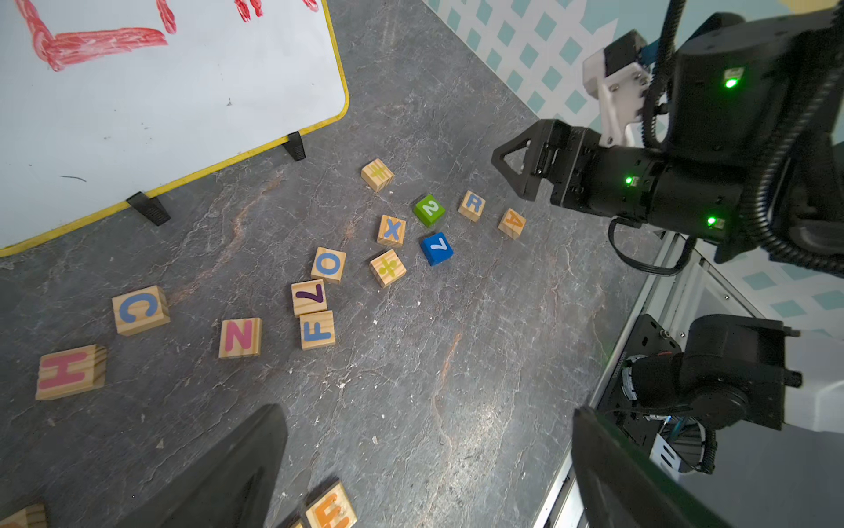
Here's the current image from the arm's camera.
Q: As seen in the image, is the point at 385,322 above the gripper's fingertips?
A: Yes.
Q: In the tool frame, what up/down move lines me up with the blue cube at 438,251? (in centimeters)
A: down by 6.8
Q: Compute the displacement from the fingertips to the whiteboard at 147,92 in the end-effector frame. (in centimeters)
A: left by 23.5, then up by 9.1, then forward by 21.8
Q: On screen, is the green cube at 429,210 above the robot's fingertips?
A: Yes.
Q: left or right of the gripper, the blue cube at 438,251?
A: right
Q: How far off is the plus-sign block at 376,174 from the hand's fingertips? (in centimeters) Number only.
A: 31.9
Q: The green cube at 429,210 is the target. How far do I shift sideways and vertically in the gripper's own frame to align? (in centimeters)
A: right by 0.5, then down by 3.3
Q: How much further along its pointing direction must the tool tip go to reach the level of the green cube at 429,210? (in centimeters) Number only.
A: 29.7
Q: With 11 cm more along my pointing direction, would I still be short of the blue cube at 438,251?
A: Yes.
